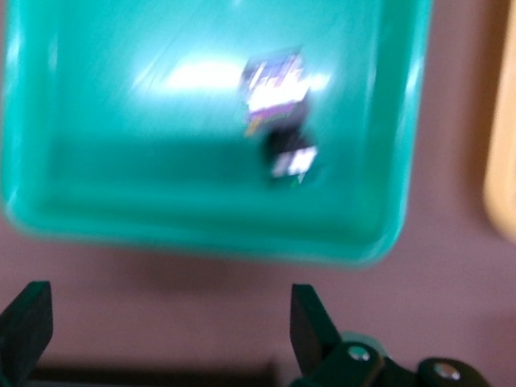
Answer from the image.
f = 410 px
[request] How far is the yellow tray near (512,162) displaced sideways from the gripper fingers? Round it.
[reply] 0.20 meters to the right
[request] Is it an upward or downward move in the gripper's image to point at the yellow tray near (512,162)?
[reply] Up
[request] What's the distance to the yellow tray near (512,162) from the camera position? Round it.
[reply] 0.24 meters
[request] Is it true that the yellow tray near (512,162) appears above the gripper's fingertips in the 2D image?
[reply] Yes
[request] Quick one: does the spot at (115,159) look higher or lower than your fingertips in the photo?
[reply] Higher
